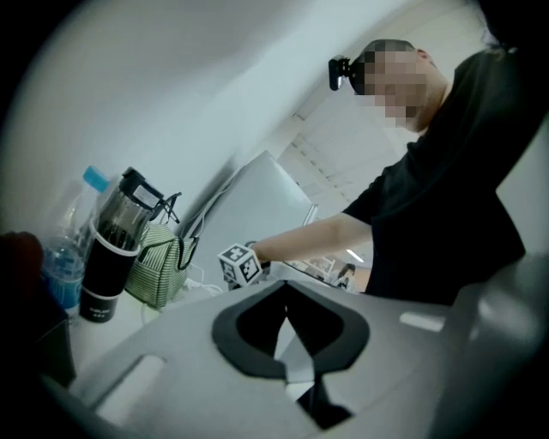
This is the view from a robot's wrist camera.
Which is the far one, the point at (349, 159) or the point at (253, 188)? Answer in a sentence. The point at (349, 159) is the more distant one.
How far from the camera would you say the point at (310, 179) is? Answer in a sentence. Its depth is about 275 centimeters.
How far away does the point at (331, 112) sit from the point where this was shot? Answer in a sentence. Its depth is about 133 centimeters.
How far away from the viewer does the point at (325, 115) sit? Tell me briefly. Somewhere near 140 centimeters.
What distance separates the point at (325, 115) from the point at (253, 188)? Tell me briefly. Roughly 161 centimeters.
